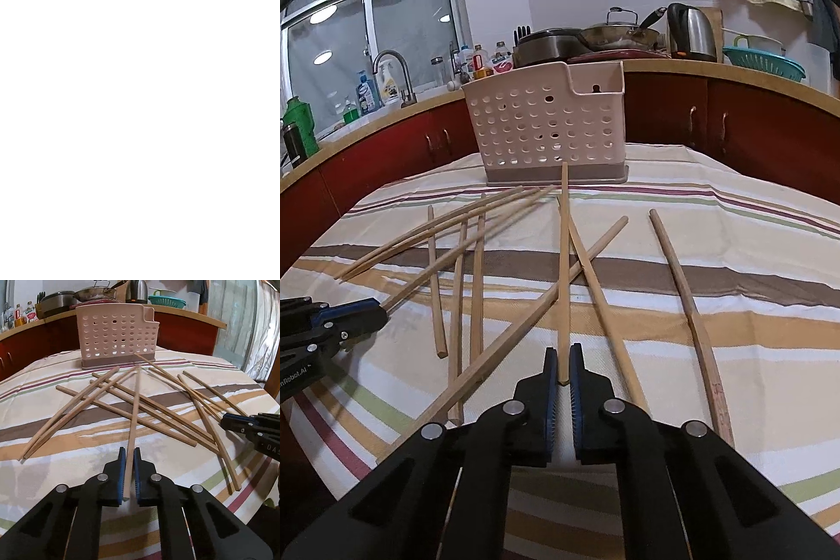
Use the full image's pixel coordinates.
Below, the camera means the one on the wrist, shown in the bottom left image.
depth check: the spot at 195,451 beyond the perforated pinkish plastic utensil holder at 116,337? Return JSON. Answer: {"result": false}
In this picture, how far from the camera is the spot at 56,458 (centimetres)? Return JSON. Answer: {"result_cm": 12}
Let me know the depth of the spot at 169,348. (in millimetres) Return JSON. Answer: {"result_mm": 655}
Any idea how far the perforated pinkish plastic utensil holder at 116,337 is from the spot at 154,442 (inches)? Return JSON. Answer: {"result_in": 9}
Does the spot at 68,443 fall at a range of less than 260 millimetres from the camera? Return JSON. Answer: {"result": true}
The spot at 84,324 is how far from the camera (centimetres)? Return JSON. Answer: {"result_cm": 19}
